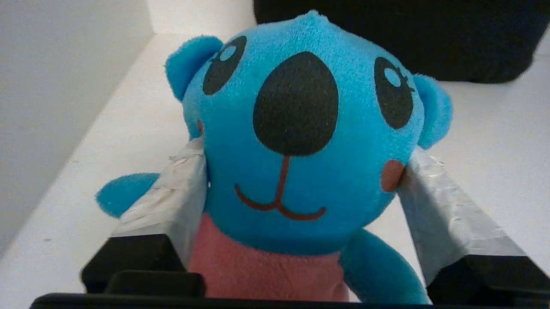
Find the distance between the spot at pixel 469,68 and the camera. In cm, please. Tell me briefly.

The spot at pixel 469,68 sits 42.9 cm from the camera.

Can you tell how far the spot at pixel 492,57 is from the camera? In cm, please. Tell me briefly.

In camera coordinates, the spot at pixel 492,57 has a depth of 42.2 cm.

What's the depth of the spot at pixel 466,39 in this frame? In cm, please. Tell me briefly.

In this image, the depth of the spot at pixel 466,39 is roughly 40.5 cm.

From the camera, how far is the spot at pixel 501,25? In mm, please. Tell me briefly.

In camera coordinates, the spot at pixel 501,25 has a depth of 397 mm.

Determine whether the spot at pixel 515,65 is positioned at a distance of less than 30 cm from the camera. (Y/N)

N

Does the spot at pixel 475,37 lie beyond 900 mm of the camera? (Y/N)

N

